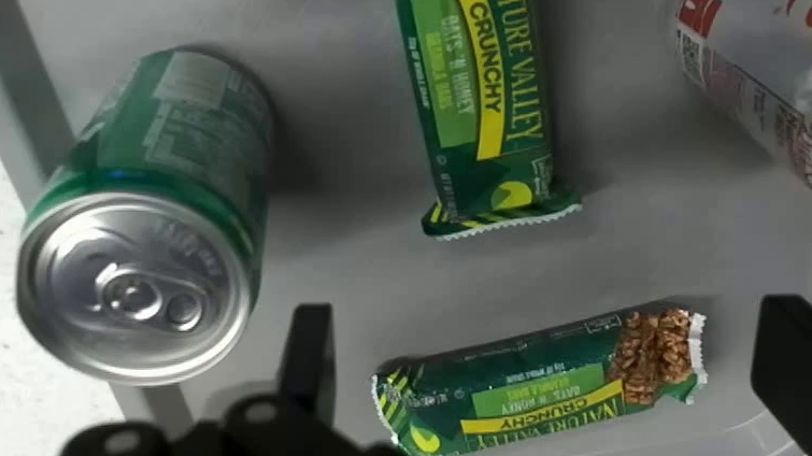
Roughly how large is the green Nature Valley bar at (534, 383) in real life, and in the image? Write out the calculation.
True size ≈ 13.4 cm
Edge pixels: (380, 418), (702, 346)
Apparent size = √((702 − 380)² + (418 − 346)²) = 330 px
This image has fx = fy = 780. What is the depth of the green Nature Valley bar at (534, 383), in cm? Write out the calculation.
Depth = focal length × true size / apparent size = 780 × 13.4 / 330 = 31.7 cm
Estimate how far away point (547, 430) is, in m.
0.326
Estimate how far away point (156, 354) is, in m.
0.194
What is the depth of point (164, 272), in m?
0.181
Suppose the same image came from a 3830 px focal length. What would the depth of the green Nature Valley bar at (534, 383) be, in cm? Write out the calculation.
Depth = focal length × true size / apparent size = 3830 × 13.4 / 330 = 155.5 cm
